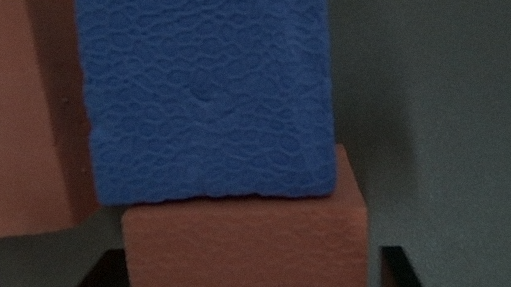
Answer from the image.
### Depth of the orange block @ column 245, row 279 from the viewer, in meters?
0.113 m

